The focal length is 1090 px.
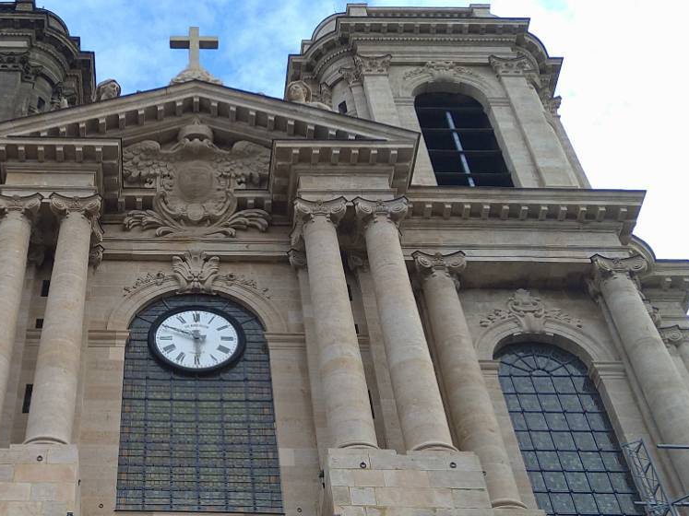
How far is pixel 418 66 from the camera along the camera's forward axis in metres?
32.1

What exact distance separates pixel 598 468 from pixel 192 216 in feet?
32.5

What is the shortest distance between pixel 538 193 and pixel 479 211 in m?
1.41

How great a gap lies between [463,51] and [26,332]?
17.0 meters

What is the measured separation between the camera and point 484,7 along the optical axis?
3526 cm

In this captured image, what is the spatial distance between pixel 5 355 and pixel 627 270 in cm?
1282

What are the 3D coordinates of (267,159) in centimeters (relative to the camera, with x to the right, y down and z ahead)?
(-176, -223, 2469)

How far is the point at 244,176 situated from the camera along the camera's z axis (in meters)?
24.4

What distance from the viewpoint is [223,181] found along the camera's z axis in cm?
2424

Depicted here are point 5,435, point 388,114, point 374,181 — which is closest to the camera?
point 5,435

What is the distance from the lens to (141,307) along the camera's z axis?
21985 mm

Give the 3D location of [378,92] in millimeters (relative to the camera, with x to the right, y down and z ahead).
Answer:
(960, -4657, 30637)

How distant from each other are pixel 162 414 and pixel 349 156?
22.7ft

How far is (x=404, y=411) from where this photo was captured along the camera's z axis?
717 inches

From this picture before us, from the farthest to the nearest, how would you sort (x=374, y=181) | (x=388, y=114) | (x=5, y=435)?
(x=388, y=114) → (x=374, y=181) → (x=5, y=435)

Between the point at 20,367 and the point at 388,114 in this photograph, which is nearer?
the point at 20,367

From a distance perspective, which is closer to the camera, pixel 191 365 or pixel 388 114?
pixel 191 365

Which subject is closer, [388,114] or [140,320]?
[140,320]

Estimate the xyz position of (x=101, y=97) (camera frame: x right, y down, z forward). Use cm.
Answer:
(-573, -380, 2574)

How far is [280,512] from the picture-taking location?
18.5m

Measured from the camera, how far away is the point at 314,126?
2399cm

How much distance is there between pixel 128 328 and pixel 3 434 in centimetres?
362

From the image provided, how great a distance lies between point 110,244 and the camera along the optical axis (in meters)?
22.9
